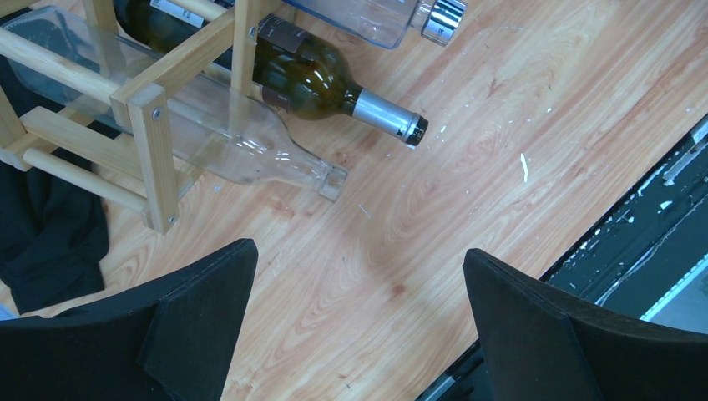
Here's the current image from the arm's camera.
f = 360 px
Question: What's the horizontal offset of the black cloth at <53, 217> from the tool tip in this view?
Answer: Left: 33.9 cm

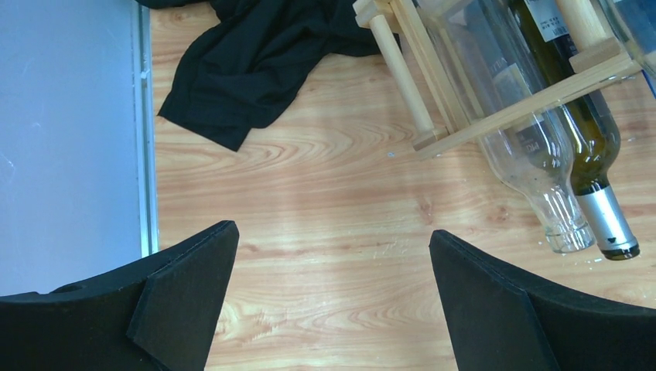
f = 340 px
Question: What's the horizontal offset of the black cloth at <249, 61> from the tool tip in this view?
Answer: Left: 9.7 cm

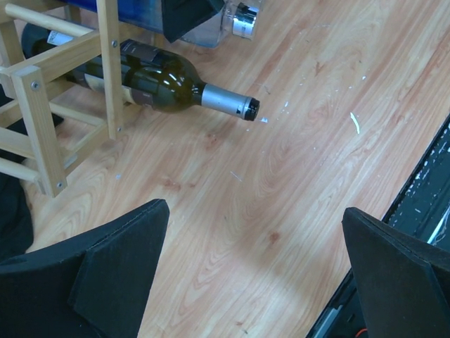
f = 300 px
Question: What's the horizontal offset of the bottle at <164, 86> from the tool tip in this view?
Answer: Left: 11.0 cm

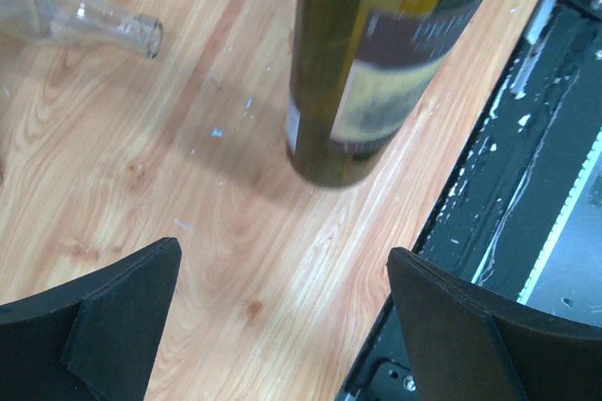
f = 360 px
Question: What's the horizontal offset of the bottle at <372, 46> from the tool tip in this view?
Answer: Right: 3.3 cm

